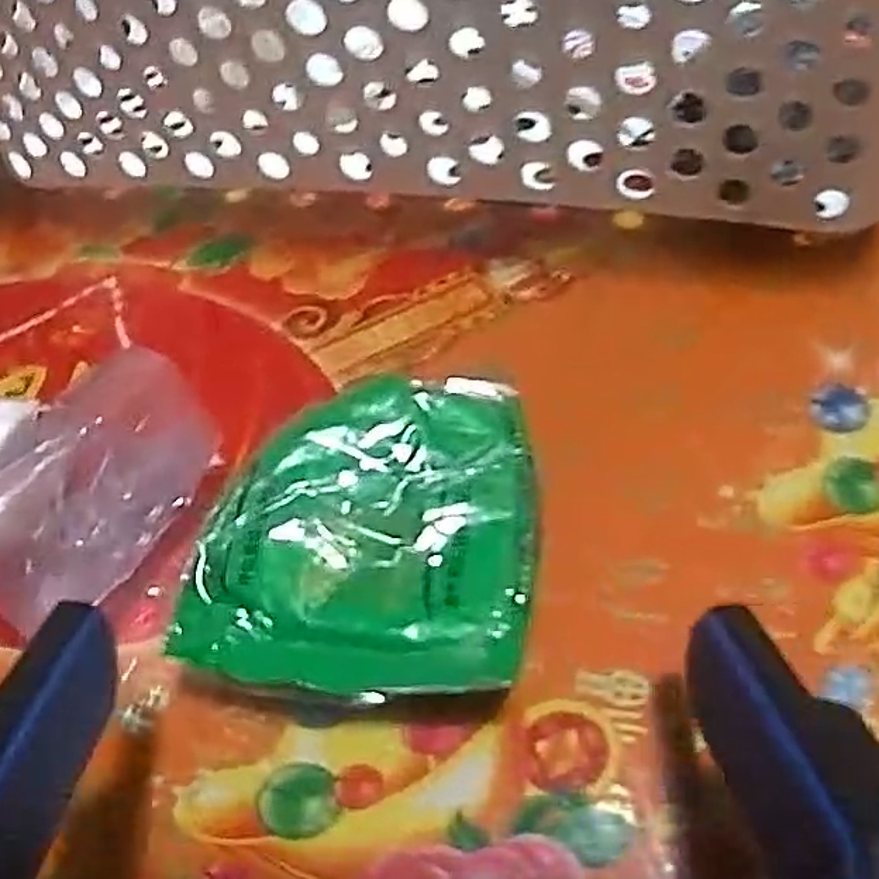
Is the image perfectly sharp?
No, it's somewhat blurry.
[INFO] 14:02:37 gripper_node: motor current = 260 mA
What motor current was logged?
260 mA
What width must the gripper clear to close on the green packet near <378, 540>?
Roughly 6 cm
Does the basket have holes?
Yes, many round holes.
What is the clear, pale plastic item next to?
It is next to the shiny green packet, on its left.
